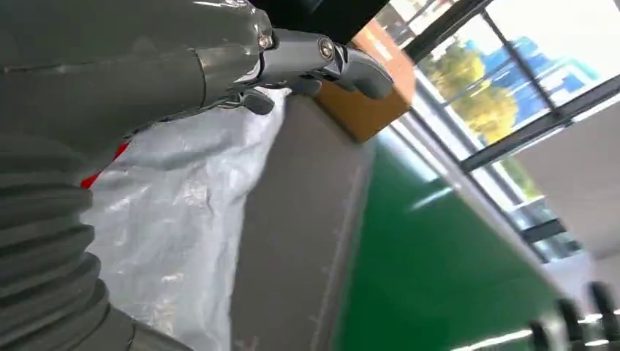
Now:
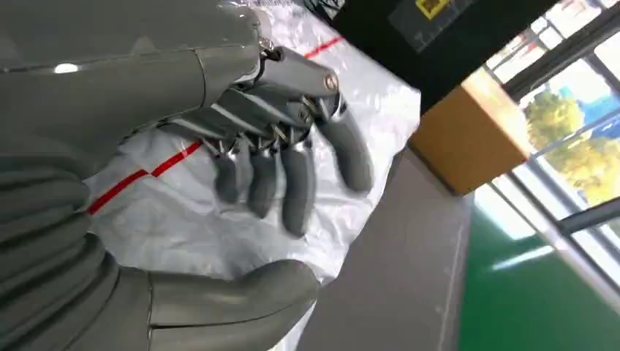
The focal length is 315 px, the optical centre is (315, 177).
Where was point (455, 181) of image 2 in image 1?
[356, 129]
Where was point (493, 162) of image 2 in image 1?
[386, 112]
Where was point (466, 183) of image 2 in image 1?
[367, 132]
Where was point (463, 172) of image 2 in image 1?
[364, 123]
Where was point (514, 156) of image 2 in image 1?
[402, 106]
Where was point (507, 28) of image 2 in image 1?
out of view
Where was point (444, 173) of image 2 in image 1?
[347, 123]
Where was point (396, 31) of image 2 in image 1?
out of view
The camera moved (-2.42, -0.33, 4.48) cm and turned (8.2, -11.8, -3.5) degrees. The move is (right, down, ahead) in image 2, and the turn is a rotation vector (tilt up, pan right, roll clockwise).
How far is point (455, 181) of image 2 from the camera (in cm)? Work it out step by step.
In image 1: (356, 129)
Lens distortion: small
Corrected for the turn = (356, 129) rotated by (-8.2, 11.8, 3.5) degrees = (426, 178)
Disparity in x = 426 - 455 = -29 px
Pixels from centre = 426 - 315 = 111 px
Depth = (focal length * move right - pixels from centre * move ahead) / disparity = (315 * (-2.42) - 111 * 4.48) / (-29) = (-762.3 - 497.28) / (-29) = -1259.58 / (-29) = 43.4 cm
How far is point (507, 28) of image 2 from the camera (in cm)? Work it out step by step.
In image 1: out of view, so can't triangulate
Depth by eye ≈ 27.5 cm
